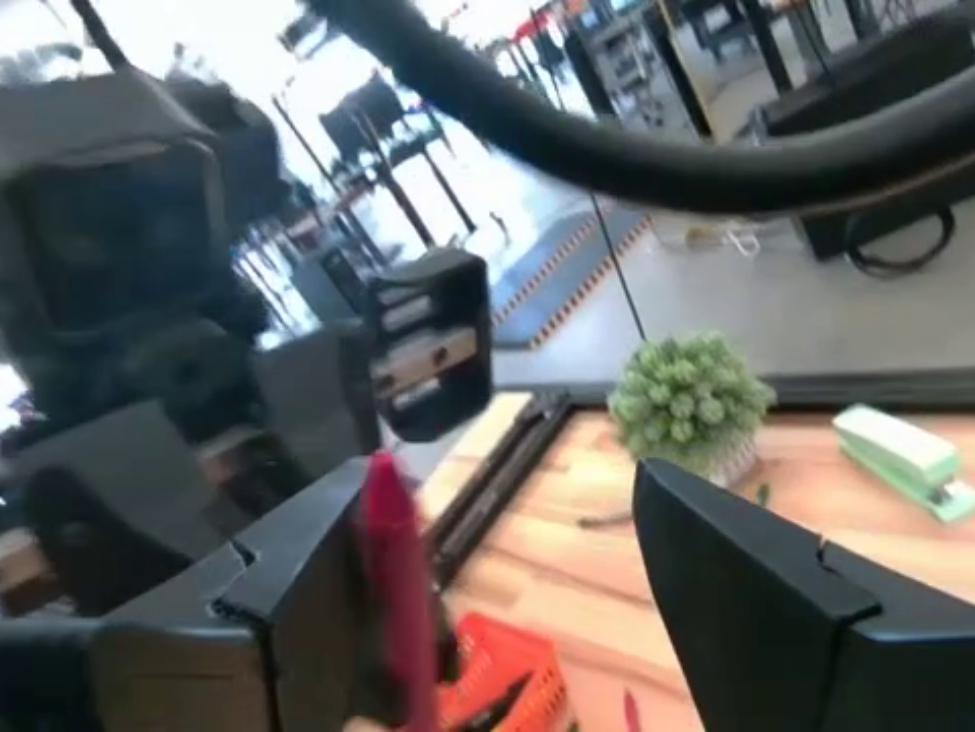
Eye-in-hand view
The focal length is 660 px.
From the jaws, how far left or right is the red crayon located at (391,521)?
1.9 cm to the left
